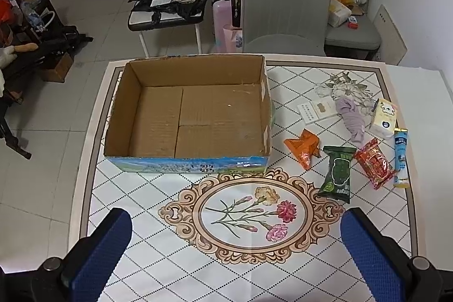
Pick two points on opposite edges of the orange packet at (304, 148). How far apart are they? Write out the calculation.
Actual span ≈ 7.3 cm
Edges: (293, 157), (319, 138)
Apparent span = √((319 − 293)² + (157 − 138)²) = 32 px
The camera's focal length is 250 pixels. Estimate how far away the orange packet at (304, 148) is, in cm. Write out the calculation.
Distance = focal length × actual span ÷ apparent span = 250 × 7.3 ÷ 32 = 57.0 cm
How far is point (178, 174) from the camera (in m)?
0.563
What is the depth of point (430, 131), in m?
0.601
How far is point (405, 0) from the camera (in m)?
0.889
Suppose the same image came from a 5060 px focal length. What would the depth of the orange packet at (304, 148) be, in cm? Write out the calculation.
Distance = focal length × actual span ÷ apparent span = 5060 × 7.3 ÷ 32 = 1154.3 cm
